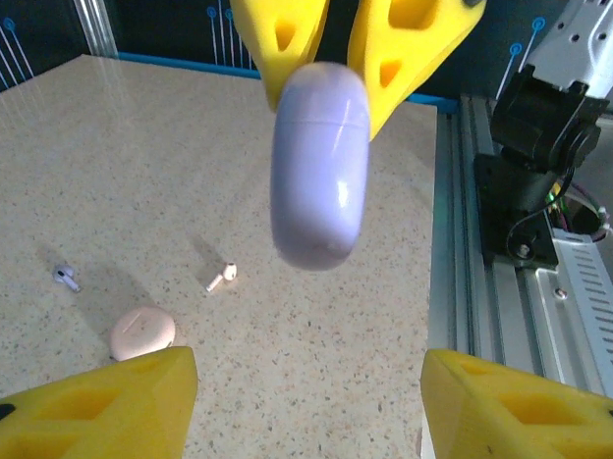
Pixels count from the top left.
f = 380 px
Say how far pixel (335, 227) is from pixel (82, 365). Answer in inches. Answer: Somewhere around 11.6 inches.
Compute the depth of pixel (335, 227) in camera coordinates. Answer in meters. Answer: It's about 0.075 meters away.
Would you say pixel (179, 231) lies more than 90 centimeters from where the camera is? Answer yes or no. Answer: No
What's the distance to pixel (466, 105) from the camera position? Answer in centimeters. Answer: Pixel (466, 105) sits about 64.5 centimeters away.
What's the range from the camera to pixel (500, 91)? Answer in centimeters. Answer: It's 65.5 centimeters away.
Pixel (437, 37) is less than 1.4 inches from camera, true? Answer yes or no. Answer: No
